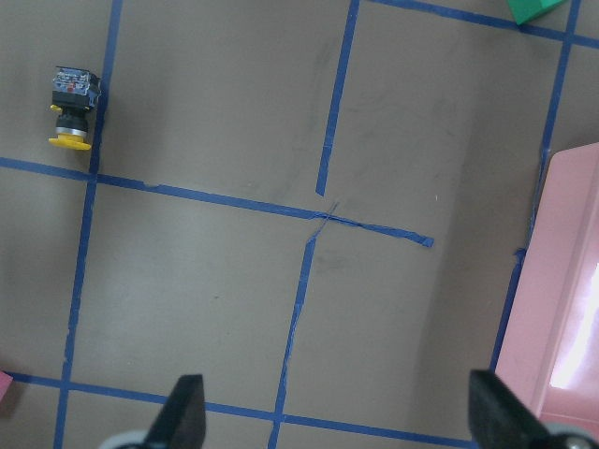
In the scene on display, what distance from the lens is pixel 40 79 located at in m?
0.455

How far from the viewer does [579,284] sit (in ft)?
1.626

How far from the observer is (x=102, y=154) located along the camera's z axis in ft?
1.523

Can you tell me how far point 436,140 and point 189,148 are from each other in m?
0.267

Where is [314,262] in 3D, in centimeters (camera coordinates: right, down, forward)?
(1.6, 4.0, 48.3)

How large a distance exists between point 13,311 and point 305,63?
1.377 feet

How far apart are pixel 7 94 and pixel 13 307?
23.0cm

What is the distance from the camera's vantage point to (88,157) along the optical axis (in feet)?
1.523

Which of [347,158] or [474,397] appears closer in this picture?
[474,397]

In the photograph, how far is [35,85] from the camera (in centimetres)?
45.5

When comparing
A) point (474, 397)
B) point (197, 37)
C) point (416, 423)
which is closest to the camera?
point (474, 397)

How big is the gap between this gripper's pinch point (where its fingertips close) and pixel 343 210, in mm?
328

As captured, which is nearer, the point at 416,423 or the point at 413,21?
the point at 413,21

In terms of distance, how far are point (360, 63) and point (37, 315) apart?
448 millimetres

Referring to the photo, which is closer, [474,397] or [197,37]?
[474,397]

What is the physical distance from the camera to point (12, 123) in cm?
45.9

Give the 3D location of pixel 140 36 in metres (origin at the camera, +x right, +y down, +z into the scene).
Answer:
(-0.167, -0.199, 0.452)

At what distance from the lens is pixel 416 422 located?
0.507m

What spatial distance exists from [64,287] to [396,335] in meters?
0.374

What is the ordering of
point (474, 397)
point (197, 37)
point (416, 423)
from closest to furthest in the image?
point (474, 397) < point (197, 37) < point (416, 423)

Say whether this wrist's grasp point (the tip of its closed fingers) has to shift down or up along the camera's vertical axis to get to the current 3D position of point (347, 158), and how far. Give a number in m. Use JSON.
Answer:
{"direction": "up", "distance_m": 0.131}

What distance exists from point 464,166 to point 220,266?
290mm

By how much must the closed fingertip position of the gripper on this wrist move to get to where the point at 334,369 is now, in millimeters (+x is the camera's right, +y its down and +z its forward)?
(27, 106, 336)

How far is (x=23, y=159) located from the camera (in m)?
0.462

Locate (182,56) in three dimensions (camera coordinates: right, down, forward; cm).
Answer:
(-12.4, -17.8, 45.6)

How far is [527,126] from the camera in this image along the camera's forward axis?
1.556 ft

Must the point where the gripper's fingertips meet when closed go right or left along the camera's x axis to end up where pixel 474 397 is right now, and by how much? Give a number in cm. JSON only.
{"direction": "right", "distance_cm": 4.4}
